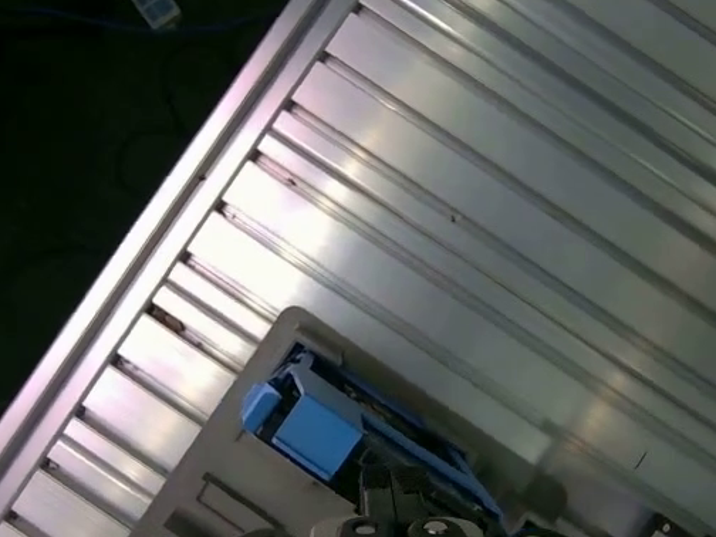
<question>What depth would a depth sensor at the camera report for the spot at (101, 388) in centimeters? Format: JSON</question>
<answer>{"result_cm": 35.9}</answer>
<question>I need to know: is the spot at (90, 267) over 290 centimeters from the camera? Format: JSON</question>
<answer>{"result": false}</answer>
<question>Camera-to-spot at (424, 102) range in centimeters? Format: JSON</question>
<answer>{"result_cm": 37.2}</answer>
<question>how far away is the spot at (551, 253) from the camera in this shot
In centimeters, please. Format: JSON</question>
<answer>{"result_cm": 36.7}</answer>
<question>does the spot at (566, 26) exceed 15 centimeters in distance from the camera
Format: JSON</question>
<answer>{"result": true}</answer>
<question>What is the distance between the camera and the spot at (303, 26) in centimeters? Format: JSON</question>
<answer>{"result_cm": 37.1}</answer>
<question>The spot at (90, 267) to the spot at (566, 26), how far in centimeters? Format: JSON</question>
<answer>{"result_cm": 108.8}</answer>
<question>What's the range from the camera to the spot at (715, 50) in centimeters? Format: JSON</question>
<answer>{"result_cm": 37.4}</answer>
